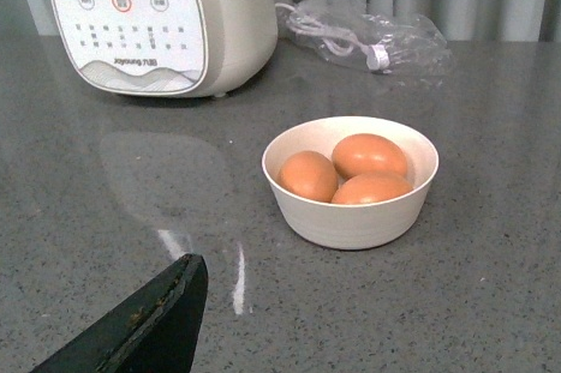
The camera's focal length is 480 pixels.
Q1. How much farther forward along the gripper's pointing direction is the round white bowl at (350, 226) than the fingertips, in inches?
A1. Something like 6.0 in.

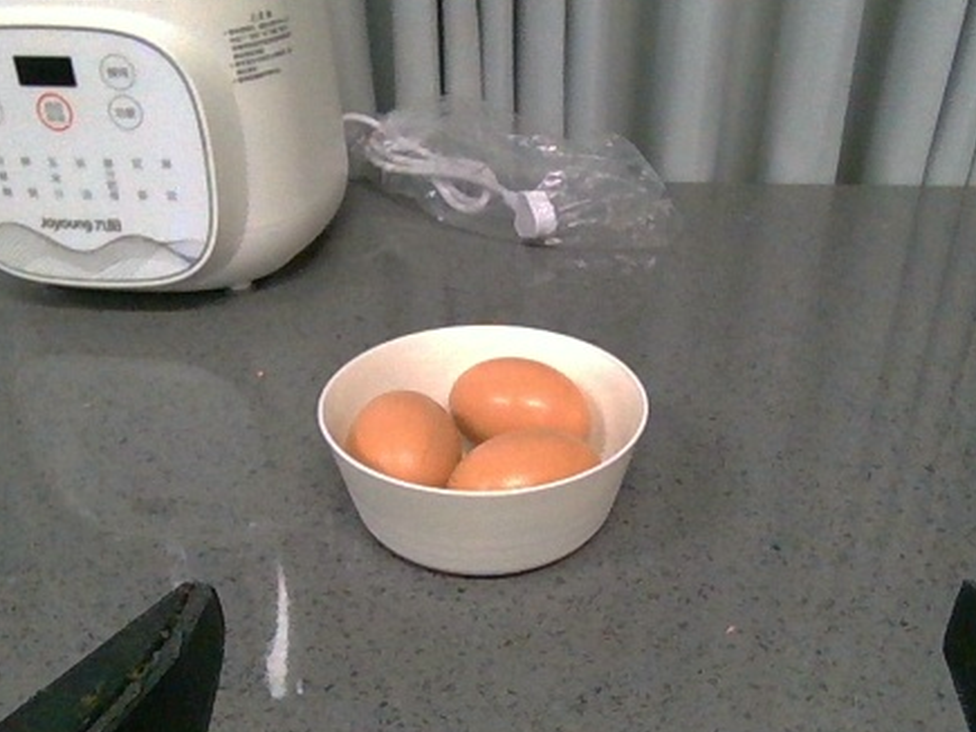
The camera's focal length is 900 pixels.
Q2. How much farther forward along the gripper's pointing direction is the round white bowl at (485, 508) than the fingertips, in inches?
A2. Something like 5.9 in.

